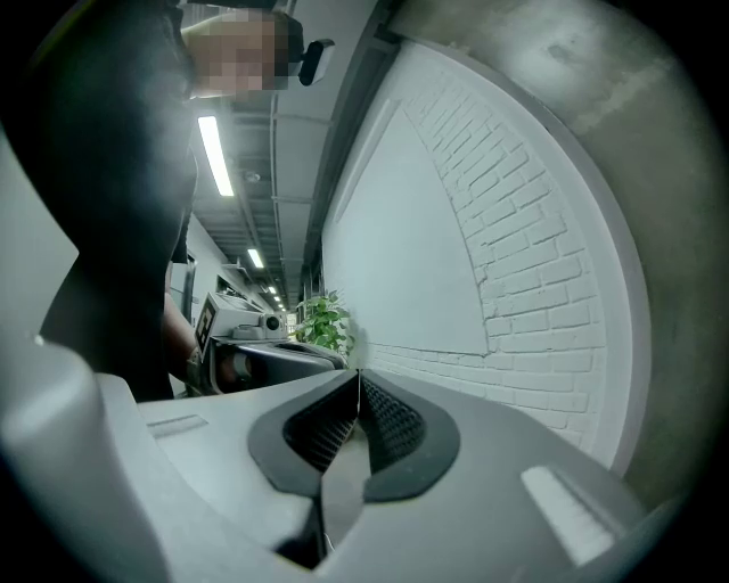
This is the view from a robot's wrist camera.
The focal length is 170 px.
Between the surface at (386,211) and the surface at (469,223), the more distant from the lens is the surface at (386,211).
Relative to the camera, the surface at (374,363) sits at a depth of 54.4 in.
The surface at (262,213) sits 104.7 in from the camera.
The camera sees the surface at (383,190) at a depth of 46.1 in.
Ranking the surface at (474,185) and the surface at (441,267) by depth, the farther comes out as the surface at (441,267).
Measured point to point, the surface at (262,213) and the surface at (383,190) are 99.4 in apart.
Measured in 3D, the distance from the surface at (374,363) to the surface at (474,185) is 54.0 in.
